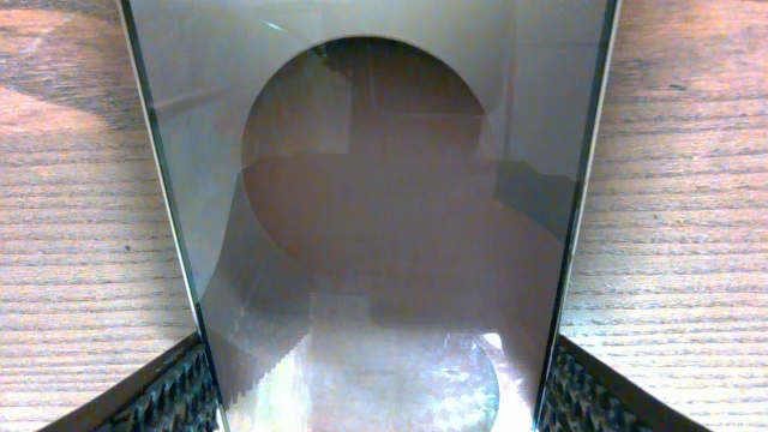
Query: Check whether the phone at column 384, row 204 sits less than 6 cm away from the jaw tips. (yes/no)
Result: yes
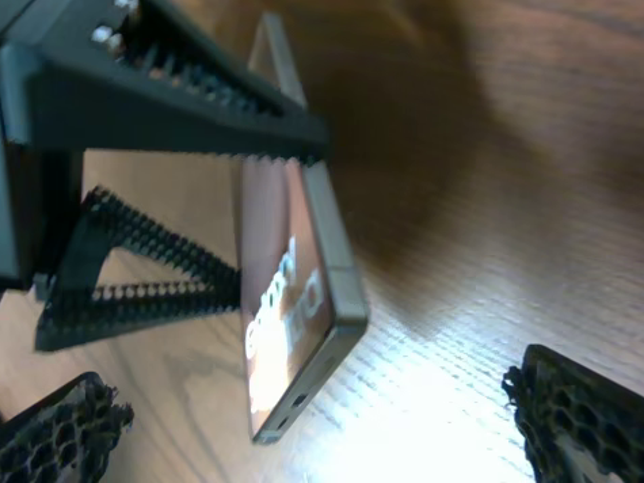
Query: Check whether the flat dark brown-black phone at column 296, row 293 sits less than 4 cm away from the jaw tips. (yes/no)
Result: yes
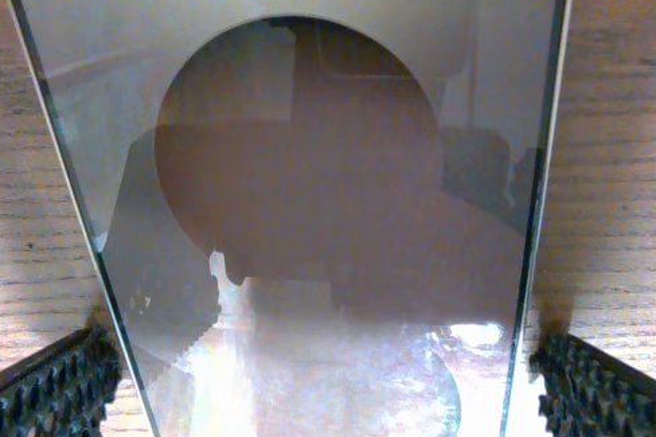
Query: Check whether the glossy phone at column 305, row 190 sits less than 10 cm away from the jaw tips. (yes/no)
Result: yes
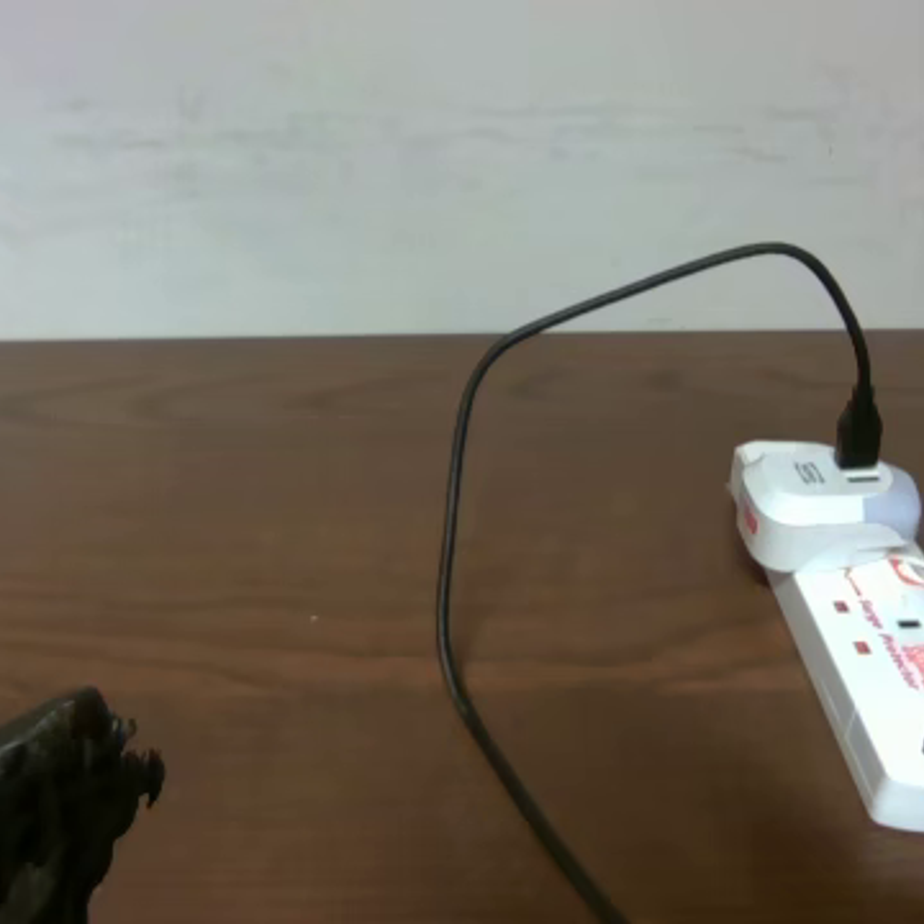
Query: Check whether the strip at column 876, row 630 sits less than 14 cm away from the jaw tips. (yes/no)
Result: no
